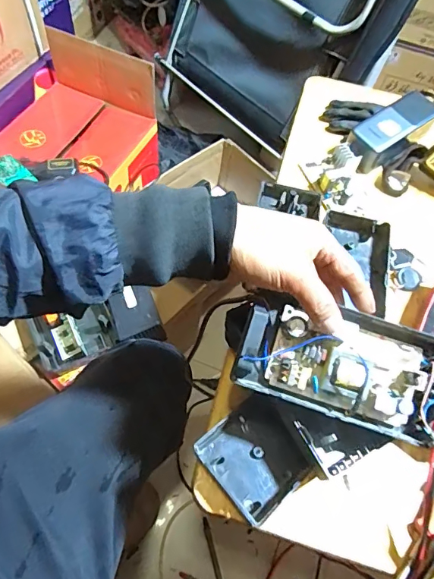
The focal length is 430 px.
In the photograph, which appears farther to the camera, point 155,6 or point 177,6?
point 155,6

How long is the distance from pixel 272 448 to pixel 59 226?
283mm

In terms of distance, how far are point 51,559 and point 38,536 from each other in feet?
0.085

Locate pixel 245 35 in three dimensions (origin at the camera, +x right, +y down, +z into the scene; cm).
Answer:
(7.0, -62.4, 103.8)

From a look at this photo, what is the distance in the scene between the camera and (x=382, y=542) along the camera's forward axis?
408 mm

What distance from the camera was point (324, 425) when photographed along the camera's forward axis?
0.402m

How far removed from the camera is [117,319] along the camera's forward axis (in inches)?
27.73

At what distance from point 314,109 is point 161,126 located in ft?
2.535

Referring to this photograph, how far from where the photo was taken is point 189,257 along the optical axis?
1.072 ft

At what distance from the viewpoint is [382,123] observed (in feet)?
1.937

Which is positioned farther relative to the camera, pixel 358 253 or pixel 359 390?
pixel 358 253

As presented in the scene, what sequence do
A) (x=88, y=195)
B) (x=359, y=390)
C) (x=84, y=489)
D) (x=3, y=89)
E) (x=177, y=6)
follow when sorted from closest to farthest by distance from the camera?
(x=88, y=195) → (x=359, y=390) → (x=84, y=489) → (x=3, y=89) → (x=177, y=6)

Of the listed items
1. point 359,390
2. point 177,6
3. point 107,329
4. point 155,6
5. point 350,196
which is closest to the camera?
point 359,390

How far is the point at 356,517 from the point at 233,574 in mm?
532

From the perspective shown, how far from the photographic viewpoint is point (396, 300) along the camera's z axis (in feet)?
1.671

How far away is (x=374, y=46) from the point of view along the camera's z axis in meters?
0.793

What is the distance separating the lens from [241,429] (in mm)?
428

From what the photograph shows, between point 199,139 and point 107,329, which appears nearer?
point 107,329

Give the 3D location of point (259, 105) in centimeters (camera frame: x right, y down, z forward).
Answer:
(10.6, -46.5, 107.9)

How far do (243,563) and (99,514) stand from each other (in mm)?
484

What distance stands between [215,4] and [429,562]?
116.0 centimetres

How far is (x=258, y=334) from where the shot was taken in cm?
34.6

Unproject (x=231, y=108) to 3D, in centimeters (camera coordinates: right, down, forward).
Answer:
(4.0, -49.6, 116.5)
